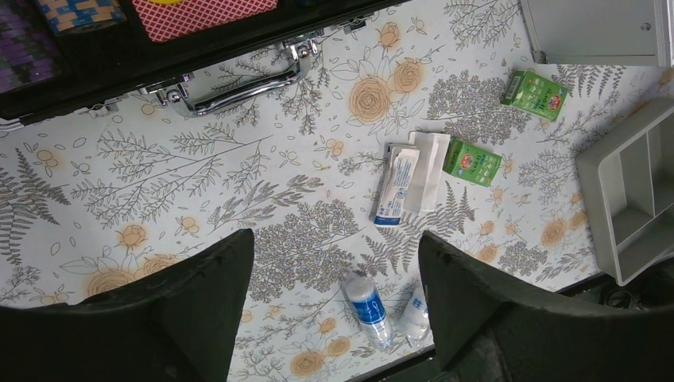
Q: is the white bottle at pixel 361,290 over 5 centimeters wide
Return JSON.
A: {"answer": false}
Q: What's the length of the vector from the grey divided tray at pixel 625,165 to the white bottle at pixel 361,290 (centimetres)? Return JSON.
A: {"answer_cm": 38.6}
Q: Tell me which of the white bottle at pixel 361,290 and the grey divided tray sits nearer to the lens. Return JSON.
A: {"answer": "white bottle"}
